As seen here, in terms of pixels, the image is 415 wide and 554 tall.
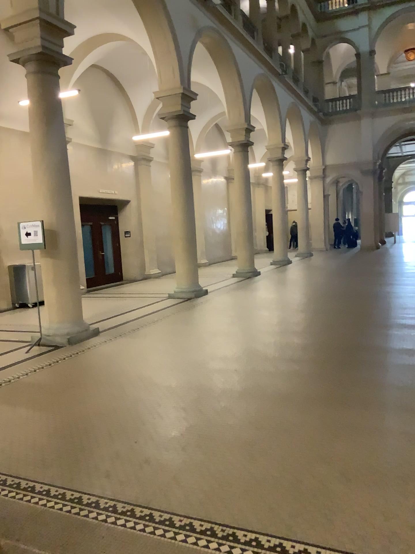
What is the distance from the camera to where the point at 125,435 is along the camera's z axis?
3518 mm

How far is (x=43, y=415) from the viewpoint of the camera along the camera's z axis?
13.1ft

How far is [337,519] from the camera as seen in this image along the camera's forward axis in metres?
2.39

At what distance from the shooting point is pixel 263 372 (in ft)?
15.6

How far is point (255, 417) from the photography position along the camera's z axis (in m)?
3.69

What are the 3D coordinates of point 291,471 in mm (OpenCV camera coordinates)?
(532, 1252, 2865)

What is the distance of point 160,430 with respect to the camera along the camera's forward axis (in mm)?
3557

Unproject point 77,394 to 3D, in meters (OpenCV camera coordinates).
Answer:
(-1.25, 1.20, 4.47)

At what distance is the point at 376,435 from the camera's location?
328cm

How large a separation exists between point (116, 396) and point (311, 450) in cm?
199

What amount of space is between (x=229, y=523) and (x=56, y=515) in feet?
3.21

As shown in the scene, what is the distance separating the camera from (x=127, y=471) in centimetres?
298

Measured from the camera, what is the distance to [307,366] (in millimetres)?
4867

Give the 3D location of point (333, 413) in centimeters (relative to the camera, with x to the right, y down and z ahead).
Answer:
(101, 114, 369)
